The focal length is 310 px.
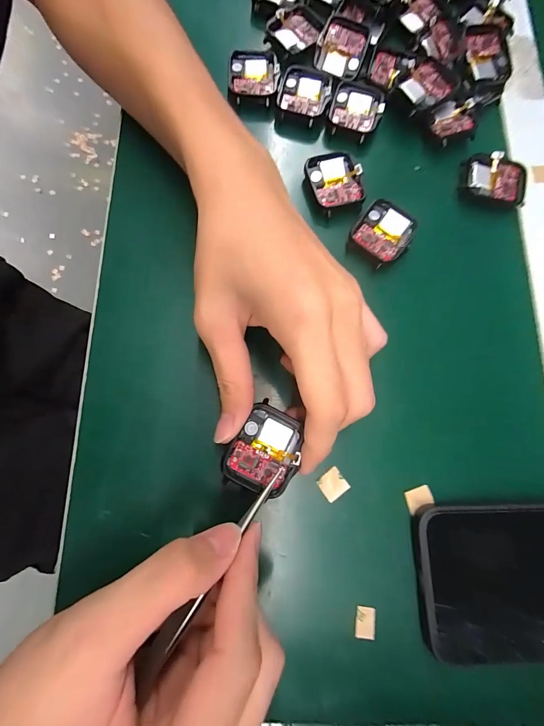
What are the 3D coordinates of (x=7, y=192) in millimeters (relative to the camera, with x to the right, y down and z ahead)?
(-870, -560, 1012)

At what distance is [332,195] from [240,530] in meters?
0.216

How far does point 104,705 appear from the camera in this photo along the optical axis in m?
0.104

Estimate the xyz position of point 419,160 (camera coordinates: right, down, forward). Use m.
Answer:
(0.112, -0.153, 0.233)

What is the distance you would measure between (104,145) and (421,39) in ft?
4.032

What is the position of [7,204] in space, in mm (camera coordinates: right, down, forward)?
(-864, -516, 1004)

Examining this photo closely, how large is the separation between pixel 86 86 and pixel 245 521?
1.575m

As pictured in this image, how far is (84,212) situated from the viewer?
1.022 meters

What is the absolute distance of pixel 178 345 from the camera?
0.650 feet

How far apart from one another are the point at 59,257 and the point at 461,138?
1.140 meters

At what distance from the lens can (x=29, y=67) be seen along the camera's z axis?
3.729 ft

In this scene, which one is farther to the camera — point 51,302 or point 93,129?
point 93,129

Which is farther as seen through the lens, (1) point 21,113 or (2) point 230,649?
(1) point 21,113

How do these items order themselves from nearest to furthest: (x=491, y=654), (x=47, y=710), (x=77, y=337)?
(x=47, y=710) → (x=491, y=654) → (x=77, y=337)

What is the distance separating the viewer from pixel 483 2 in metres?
0.254

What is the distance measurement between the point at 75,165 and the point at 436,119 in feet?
4.090

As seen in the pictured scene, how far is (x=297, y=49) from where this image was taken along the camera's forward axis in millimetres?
240

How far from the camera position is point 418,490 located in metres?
0.186

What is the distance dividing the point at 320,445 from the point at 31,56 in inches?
70.71

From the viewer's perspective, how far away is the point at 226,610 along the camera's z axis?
0.121 m

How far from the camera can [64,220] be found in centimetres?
100.8

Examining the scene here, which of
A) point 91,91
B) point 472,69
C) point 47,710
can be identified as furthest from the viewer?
point 91,91

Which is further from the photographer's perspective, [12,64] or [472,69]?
[12,64]
